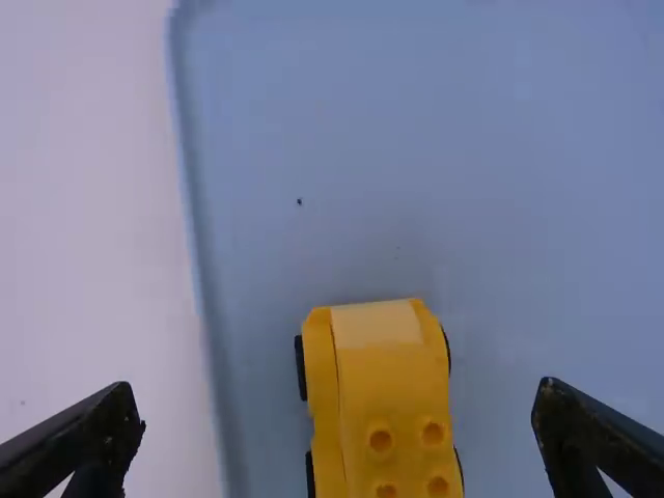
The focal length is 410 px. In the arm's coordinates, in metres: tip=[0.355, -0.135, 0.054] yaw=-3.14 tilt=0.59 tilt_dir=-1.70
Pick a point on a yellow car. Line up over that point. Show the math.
Yellow car: pixel (388, 398)
Going straight down, the gripper lands at: (326, 375)
Error right in the image: about 0.018 m
Error up in the image: about -0.006 m
Image right, in the arm's axes = (cos(yaw), sin(yaw)) = (cos(-3.14), sin(-3.14)) = (-1.000, -0.002)
Image up, in the arm's axes = (-sin(yaw), cos(yaw)) = (0.002, -1.000)
Move = error right * image right + error up * image up = 0.018 * (-1.000, -0.002) + (-0.006) * (0.002, -1.000) = (-0.018, 0.006) m
New position = tip + move = (0.355, -0.135) + (-0.018, 0.006) = (0.337, -0.129) m
Length of the move = sqrt((-0.018)^2 + 0.006^2) = 0.019 m
Lined up before moving (within 0.02 m)? 0.019 < 0.02, so yes
